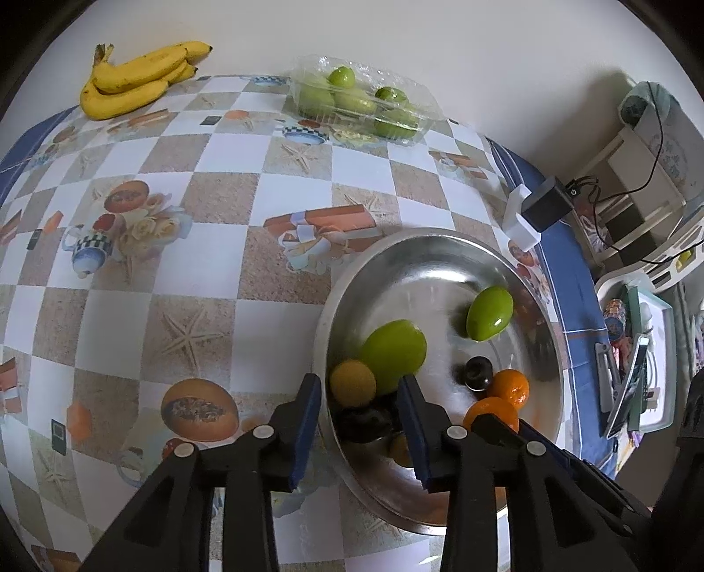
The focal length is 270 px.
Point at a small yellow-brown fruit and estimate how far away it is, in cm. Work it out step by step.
Pixel: (353, 384)
Edge pixels: (350, 359), (354, 407)
Size in the image = √((354 − 350)² + (407 − 359)²) = 48 px
True size ≈ 2.7 cm
Depth = focal length × true size ÷ size in the image = 270 × 2.7 ÷ 48 = 15.2 cm
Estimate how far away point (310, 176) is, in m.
0.225
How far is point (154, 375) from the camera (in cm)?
13.4
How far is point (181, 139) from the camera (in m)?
0.198
